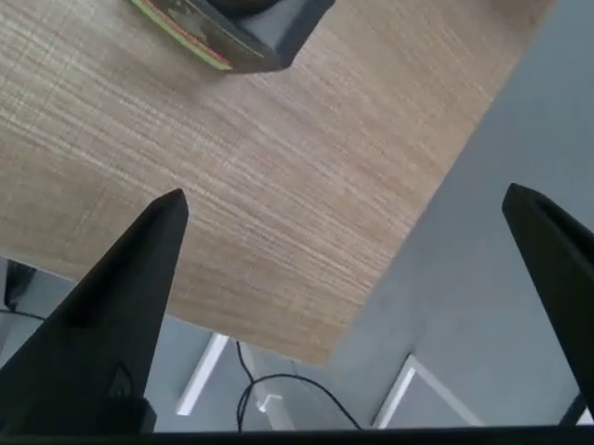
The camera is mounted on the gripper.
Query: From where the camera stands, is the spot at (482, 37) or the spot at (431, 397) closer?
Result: the spot at (482, 37)
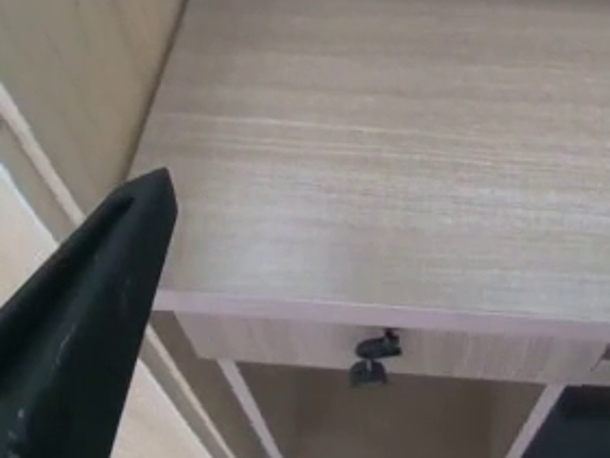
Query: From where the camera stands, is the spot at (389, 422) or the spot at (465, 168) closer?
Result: the spot at (465, 168)
